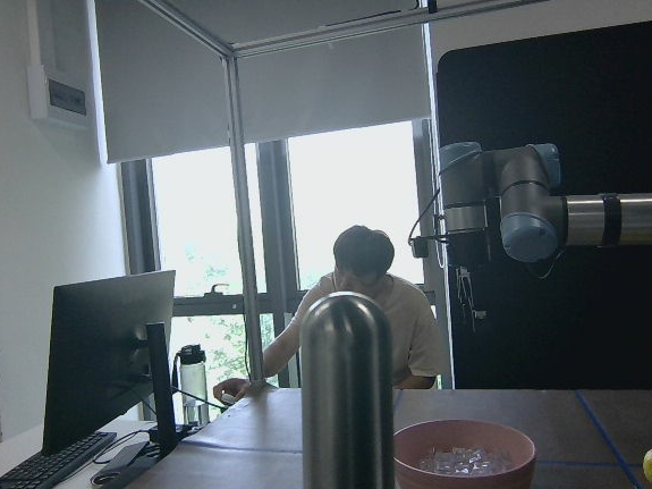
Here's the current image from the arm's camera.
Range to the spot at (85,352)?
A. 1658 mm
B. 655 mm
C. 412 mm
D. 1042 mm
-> D
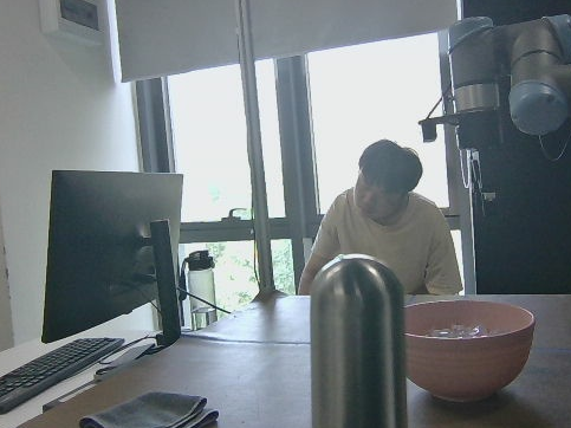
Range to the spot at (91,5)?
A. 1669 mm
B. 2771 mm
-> B
